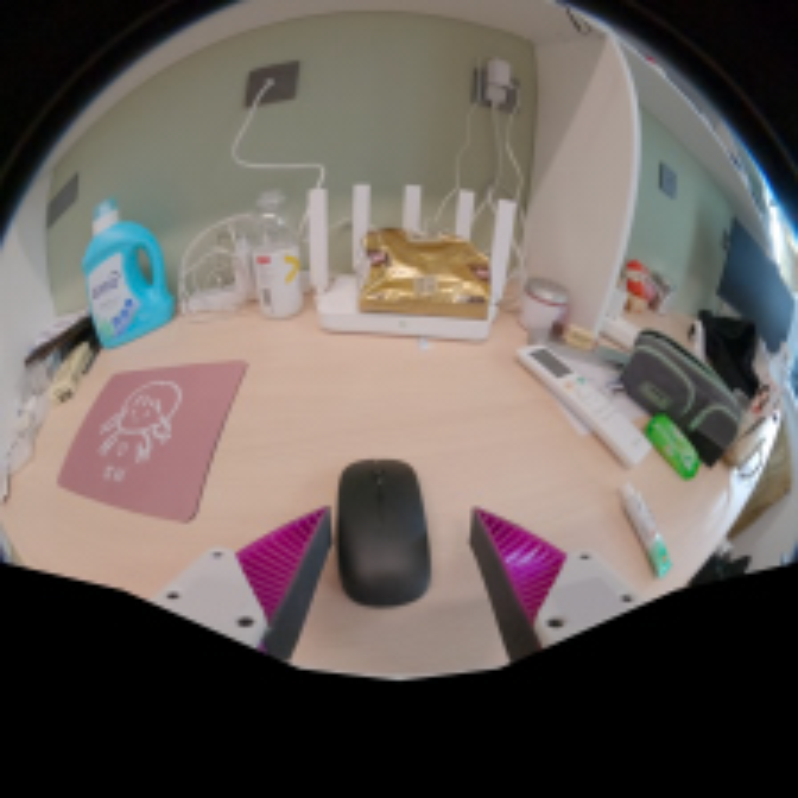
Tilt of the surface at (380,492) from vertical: 85 degrees
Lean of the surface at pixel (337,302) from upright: 87 degrees
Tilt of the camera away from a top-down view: 48 degrees
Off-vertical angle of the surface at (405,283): 41 degrees
